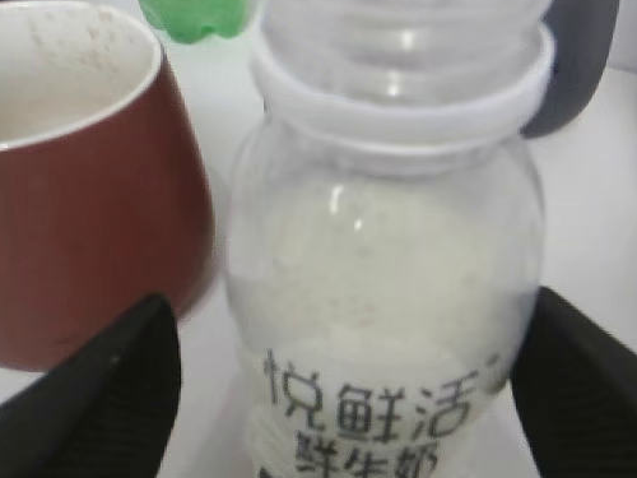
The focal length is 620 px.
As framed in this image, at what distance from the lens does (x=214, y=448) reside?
0.174 m

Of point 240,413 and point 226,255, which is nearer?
point 240,413

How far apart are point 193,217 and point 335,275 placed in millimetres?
112

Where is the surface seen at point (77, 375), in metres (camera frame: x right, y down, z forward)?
(-0.033, 0.019, 0.090)

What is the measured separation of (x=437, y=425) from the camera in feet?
0.330

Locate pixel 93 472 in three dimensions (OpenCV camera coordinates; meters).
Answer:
(-0.029, 0.031, 0.086)

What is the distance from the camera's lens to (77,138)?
0.481 feet

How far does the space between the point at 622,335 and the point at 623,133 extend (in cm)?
12.5

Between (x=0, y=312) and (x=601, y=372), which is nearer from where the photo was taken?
(x=601, y=372)

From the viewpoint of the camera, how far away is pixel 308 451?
0.361 feet

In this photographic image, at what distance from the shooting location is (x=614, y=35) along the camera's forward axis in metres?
0.324

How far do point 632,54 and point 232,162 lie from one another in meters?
0.223

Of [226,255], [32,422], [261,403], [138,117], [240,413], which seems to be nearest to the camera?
[32,422]

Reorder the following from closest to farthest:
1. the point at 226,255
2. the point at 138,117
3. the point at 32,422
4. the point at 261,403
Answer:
the point at 32,422
the point at 261,403
the point at 138,117
the point at 226,255

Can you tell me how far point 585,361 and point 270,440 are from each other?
58mm

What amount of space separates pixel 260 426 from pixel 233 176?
0.519 feet

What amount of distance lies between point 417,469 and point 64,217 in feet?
0.328

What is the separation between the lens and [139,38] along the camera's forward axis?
0.184m

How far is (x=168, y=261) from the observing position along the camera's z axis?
0.184 m

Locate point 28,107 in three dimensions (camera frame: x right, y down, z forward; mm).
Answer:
(-95, -43, 212)

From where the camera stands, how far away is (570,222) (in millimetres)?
240

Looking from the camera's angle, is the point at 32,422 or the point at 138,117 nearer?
the point at 32,422

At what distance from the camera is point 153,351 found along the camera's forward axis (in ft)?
0.351
